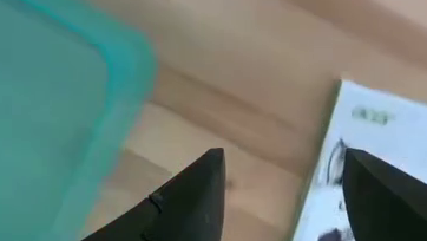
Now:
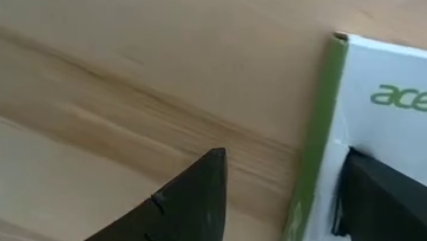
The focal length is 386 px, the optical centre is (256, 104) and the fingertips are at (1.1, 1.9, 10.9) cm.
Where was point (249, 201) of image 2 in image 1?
[284, 161]
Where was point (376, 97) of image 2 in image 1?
[354, 113]
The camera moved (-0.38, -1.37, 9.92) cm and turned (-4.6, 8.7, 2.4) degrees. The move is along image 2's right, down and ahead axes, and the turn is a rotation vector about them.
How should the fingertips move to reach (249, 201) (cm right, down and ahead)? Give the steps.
In image 1: (284, 161)
Lens distortion: small
With the camera's turn undone = (284, 161) rotated by (4.6, -8.7, -2.4) degrees = (227, 130)
Disparity in y = 130 - 201 = -71 px
Pixels from centre = 130 - 104 = 26 px
Depth = (focal length * move down - pixels from centre * move ahead) / disparity = (386 * (-1.37) - 26 * 9.92) / (-71) = (-528.82 - 257.92) / (-71) = -786.74 / (-71) = 11.1 cm
Right of the camera = (x - centre x) * depth / focal length = (249 - 256) * 11.1 / 386 = -0.2 cm
Down from the camera = (y - centre y) * depth / focal length = (201 - 104) * 11.1 / 386 = 2.8 cm
From the fingertips = (right, down, depth) - fingertips = (-0.2, 2.8, 11.1) - (1.1, 1.9, 10.9) = (-1.3, 0.9, 0.2) cm
Would the fingertips close on that exact spot? yes
